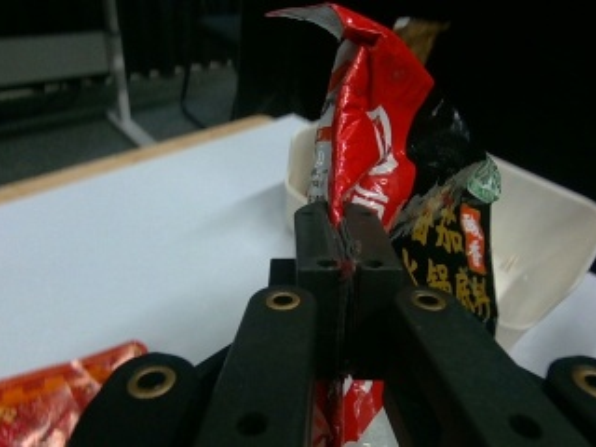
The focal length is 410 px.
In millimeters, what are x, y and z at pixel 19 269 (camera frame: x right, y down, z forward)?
(-213, 35, 306)

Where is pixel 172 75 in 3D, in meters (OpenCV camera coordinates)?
(-0.728, -0.858, 2.332)

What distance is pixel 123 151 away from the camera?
1.644 meters

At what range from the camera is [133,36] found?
2084mm

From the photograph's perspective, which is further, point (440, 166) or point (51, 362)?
point (51, 362)

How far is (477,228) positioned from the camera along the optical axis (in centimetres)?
18.2

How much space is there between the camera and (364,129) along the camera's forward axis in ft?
0.380

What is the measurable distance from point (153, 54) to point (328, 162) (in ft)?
7.958

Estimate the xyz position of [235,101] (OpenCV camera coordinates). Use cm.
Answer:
(-24.1, -47.1, 155.8)

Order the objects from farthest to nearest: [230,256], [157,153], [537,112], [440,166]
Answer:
1. [537,112]
2. [157,153]
3. [230,256]
4. [440,166]

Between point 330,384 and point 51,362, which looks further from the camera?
point 51,362

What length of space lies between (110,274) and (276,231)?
148 mm

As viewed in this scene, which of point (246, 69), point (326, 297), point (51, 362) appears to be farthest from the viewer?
point (246, 69)

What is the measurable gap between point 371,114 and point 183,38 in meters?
2.468

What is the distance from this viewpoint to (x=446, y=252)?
0.544 feet

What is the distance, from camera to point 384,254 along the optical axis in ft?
0.264

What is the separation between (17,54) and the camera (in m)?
1.388

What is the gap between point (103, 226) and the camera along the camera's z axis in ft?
1.169

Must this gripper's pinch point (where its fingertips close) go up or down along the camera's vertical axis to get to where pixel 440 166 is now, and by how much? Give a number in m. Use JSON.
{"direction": "up", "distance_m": 0.029}

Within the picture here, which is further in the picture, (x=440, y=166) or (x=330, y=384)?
(x=440, y=166)

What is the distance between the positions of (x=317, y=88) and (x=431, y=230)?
130.1cm

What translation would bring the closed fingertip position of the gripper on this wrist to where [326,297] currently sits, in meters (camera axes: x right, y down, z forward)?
(-0.003, 0.007, -0.035)

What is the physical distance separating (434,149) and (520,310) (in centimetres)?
23.7

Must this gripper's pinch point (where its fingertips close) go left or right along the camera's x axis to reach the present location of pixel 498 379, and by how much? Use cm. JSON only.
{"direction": "right", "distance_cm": 1.7}

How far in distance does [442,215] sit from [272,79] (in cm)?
136.2

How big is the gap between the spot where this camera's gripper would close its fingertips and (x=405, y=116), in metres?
0.055

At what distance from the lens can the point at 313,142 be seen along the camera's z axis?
1.181 ft
